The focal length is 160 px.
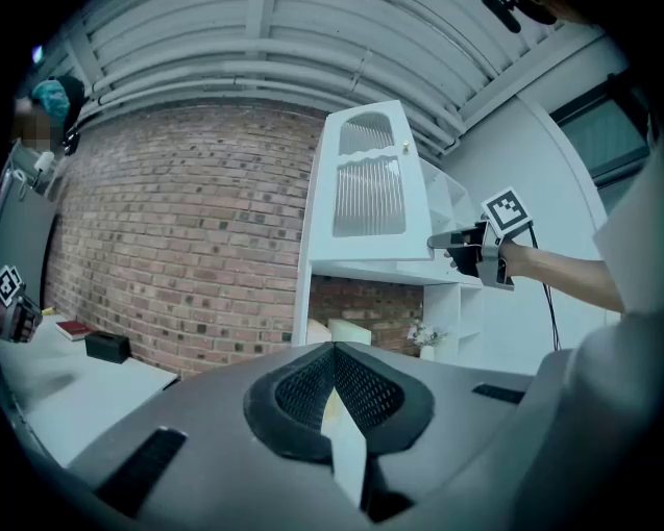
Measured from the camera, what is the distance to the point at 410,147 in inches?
13.92

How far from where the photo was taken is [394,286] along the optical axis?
0.858 meters

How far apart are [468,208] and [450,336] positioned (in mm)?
806

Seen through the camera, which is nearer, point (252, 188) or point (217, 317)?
point (217, 317)

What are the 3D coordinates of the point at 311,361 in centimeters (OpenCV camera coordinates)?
(-1.2, 5.5, 8.2)

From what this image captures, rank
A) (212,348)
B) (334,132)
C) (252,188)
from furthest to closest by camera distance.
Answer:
1. (252,188)
2. (212,348)
3. (334,132)

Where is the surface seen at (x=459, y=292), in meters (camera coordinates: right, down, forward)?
(0.590, 0.125, 0.611)

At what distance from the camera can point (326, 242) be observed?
1.371 ft

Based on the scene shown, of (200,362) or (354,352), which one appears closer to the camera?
(354,352)

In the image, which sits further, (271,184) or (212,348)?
(271,184)

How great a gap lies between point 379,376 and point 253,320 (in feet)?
2.232

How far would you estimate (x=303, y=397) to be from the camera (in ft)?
0.237

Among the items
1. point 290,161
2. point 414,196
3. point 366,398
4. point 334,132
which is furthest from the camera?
point 290,161

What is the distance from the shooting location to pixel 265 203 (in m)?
0.703

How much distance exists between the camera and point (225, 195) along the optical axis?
647 millimetres

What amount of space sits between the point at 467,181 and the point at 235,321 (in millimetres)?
1975

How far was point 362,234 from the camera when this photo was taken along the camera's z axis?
1.250 feet

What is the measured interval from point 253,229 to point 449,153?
6.445 ft

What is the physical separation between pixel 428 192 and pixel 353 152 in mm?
657

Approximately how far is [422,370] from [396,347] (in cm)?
91.0

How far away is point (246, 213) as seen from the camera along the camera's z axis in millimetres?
668

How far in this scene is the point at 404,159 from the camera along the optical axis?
355mm

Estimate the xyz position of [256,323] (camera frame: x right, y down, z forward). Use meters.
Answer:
(-0.321, 0.248, 0.617)
